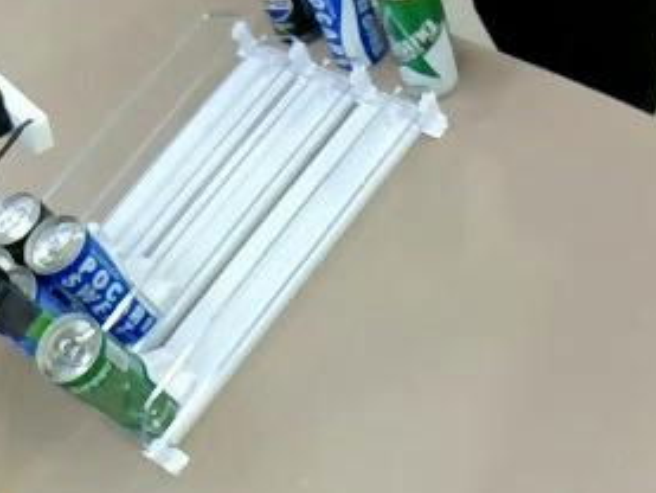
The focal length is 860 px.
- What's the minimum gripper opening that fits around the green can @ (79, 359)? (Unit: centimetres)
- 4.5 centimetres.
